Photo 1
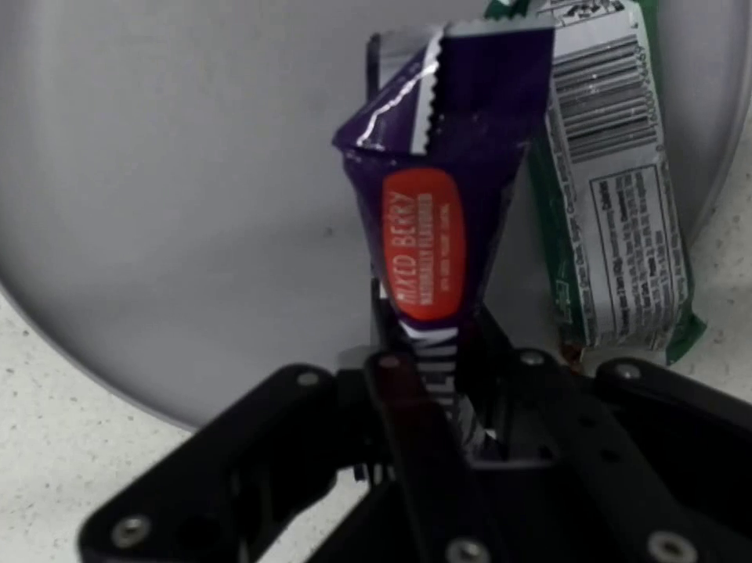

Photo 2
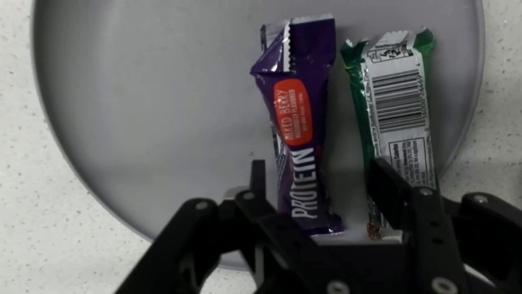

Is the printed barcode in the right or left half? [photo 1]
Right

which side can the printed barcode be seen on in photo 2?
Right

